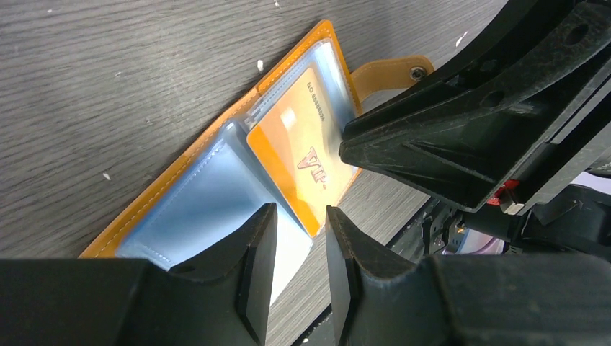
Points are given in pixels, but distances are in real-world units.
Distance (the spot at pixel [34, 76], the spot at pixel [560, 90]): 187 mm
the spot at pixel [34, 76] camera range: 93 mm
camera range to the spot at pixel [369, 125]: 180 mm
